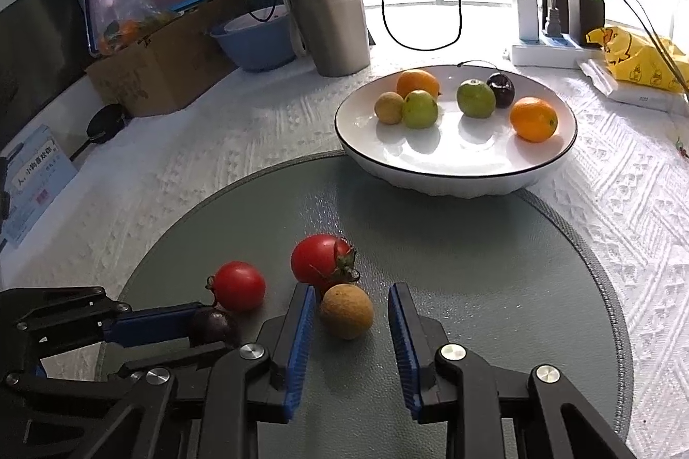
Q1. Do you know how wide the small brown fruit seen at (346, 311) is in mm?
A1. 22 mm.

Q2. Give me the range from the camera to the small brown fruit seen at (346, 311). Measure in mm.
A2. 130 mm.

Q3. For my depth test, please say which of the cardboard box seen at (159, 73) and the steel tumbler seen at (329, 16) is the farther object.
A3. The cardboard box.

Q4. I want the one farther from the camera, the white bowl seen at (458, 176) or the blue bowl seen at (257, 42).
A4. The blue bowl.

